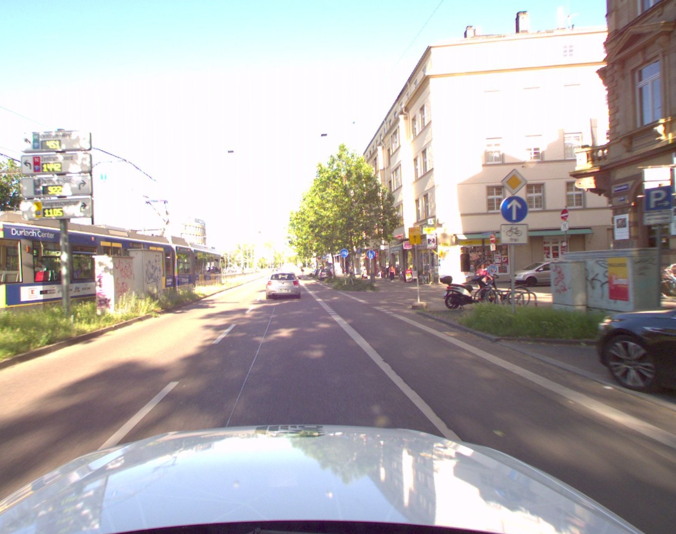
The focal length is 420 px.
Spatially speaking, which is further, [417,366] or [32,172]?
[32,172]

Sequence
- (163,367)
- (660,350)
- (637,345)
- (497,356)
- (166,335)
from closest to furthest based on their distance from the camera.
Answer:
1. (660,350)
2. (637,345)
3. (163,367)
4. (497,356)
5. (166,335)

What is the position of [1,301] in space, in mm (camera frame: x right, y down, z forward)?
(-9289, 946, 10377)

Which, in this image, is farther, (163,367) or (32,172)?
(32,172)

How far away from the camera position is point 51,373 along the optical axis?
18.4 feet

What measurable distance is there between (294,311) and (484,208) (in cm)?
2098

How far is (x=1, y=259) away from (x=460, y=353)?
11.8m

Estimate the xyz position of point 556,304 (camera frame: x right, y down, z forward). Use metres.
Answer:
(5.00, 0.85, 10.53)

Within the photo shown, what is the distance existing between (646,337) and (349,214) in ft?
85.0

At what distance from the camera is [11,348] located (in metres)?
6.40

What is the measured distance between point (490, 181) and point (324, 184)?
11749mm

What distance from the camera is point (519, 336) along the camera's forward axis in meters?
8.71

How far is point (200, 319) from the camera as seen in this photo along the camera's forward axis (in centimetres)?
1228

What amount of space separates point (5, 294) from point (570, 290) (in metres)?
14.3

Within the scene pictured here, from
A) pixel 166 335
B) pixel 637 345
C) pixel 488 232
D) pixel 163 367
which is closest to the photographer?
pixel 637 345

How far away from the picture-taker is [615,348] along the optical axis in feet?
18.5

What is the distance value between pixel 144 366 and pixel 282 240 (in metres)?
54.9

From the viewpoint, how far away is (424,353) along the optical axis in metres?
7.41

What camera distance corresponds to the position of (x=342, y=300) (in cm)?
1976

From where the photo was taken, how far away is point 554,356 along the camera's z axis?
23.3 ft

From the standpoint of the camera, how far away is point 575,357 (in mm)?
7041

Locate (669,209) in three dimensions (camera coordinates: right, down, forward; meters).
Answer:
(5.67, -1.00, 8.11)

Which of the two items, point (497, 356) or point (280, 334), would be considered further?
point (280, 334)
